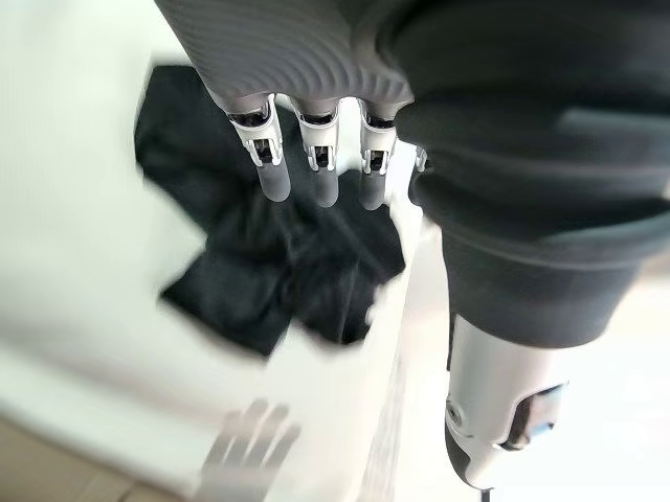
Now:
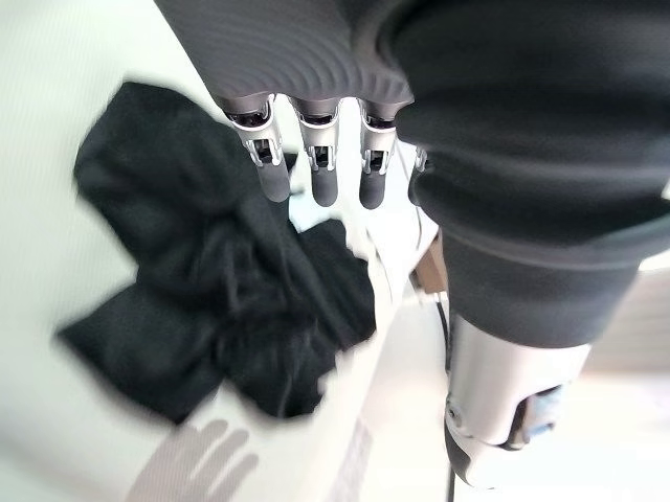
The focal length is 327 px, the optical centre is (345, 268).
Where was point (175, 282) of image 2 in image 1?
[239, 242]
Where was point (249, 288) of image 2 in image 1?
[299, 239]
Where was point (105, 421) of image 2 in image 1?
[210, 359]
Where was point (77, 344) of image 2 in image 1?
[178, 301]
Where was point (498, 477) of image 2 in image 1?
on the gripper
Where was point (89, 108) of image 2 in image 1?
[133, 97]
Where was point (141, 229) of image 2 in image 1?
[201, 201]
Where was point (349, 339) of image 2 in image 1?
[385, 273]
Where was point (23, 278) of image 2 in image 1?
[125, 256]
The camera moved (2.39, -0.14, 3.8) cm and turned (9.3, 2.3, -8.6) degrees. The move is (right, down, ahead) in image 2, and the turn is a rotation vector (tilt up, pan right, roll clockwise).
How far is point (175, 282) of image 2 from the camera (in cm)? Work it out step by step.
Same point in image 1: (239, 242)
Lens distortion: small
Without the rotation = (239, 242) rotated by (-9.3, -2.3, 8.6) degrees = (226, 278)
Shift in x = 226 - 175 = 51 px
Pixels from centre = 226 - 345 = -119 px
Depth = (focal length × move right - pixels from centre × move ahead) / shift = (327 × 2.39 - (-119) × 3.8) / 51 = (781.53 - (-452.2)) / 51 = 1233.73 / 51 = 24.2 cm
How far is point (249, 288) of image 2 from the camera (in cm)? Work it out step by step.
Same point in image 1: (299, 239)
Lens distortion: small
Without the rotation = (299, 239) rotated by (-9.3, -2.3, 8.6) degrees = (287, 284)
Shift in x = 287 - 249 = 38 px
Pixels from centre = 287 - 345 = -58 px
Depth = (focal length × move right - pixels from centre × move ahead) / shift = (327 × 2.39 - (-58) × 3.8) / 38 = (781.53 - (-220.4)) / 38 = 1001.93 / 38 = 26.4 cm
